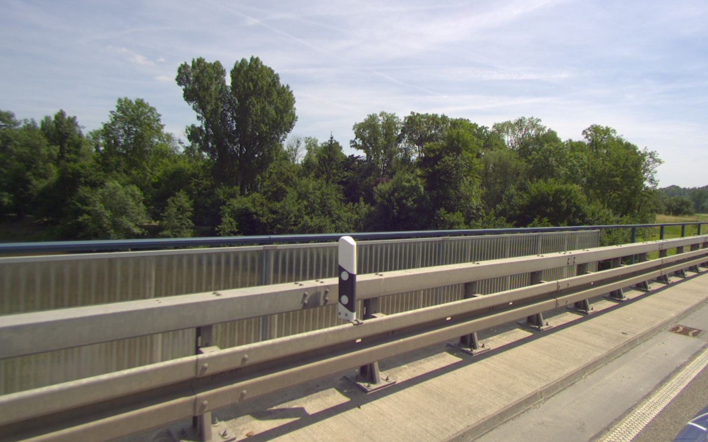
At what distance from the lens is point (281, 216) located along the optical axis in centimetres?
6381

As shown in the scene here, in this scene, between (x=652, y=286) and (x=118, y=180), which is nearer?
(x=652, y=286)

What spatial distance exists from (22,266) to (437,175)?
6716 centimetres

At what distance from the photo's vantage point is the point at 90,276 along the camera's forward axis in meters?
2.98

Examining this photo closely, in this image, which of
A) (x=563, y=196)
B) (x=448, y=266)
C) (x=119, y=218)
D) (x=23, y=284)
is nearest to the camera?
(x=23, y=284)

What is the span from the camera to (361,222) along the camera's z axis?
6702cm

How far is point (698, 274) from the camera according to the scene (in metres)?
9.37

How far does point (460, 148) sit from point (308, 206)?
24.6 metres

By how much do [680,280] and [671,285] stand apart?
0.82 metres

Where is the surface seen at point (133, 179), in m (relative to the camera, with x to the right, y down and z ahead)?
(-40.57, -7.39, 78.42)

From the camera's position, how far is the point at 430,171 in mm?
62031

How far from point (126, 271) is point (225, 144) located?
81.3m

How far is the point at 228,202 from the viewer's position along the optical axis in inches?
2869

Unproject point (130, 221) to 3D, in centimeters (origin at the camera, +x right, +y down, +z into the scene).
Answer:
(-3715, 10, 7102)

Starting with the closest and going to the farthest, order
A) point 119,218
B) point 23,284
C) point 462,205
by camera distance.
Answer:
1. point 23,284
2. point 462,205
3. point 119,218

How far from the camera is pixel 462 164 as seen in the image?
6411 centimetres

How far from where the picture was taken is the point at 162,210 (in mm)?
76928

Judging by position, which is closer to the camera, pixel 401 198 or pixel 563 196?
pixel 563 196

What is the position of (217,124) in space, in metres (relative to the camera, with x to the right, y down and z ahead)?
(-24.62, -16.83, 76.79)

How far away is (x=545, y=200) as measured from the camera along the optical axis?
5538 centimetres

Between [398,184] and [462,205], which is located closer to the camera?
[462,205]

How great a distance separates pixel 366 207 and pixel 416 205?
1633cm

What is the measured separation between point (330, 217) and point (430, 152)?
19085mm
